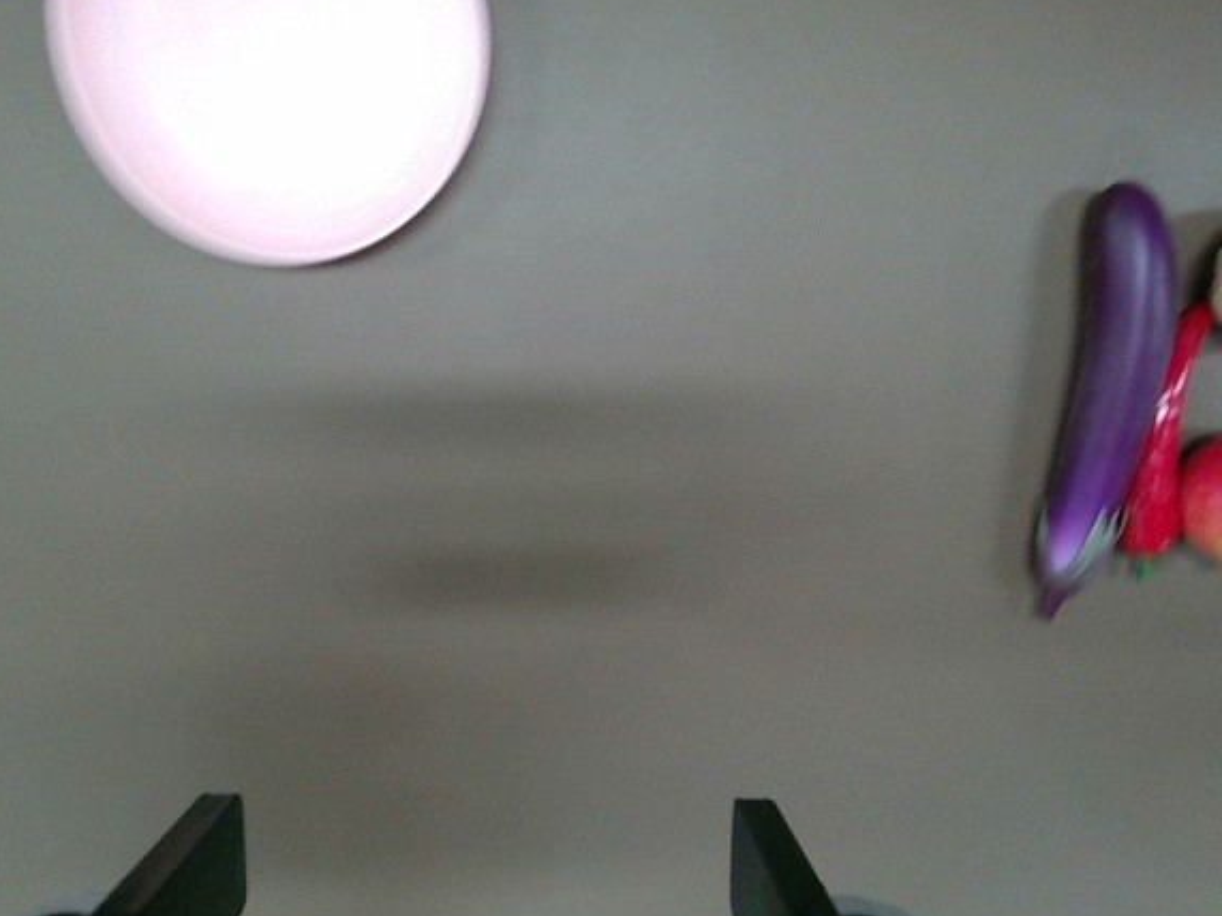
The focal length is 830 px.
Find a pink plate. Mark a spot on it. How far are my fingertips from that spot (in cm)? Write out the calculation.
Where the fingertips would meet: pixel (491, 815), depth ≈ 16.4 cm
Pink plate: pixel (277, 118), depth ≈ 41.0 cm
Ahead = object depth - fingertip depth = 41.0 - 16.4 = 24.6 cm
Right of the fingertips ≈ -12.2 cm
Down from the fingertips ≈ -25.3 cm
Straight-line distance = √(ahead² + right² + down²) = √(24.6² + (-12.2)² + (-25.3)²) = 37.3 cm
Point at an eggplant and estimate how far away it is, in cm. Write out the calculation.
Pixel: (1128, 298)
Edge pixels: (1080, 590), (1143, 186)
Apparent size = √((1143 - 1080)² + (590 - 186)²) = 409 px
Real size ≈ 22.6 cm
Depth = focal length · real size / apparent size = 830 · 22.6 / 409 = 45.9 cm
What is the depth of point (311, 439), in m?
0.458
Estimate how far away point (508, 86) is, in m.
0.416
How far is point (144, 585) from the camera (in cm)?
47.5
